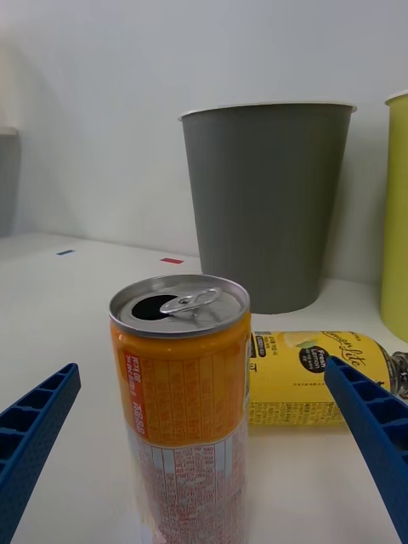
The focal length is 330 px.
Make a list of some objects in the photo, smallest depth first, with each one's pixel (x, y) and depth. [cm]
- orange soda can: [181, 343], 10.2 cm
- yellow bottle: [288, 387], 20.9 cm
- gray bin: [263, 178], 34.7 cm

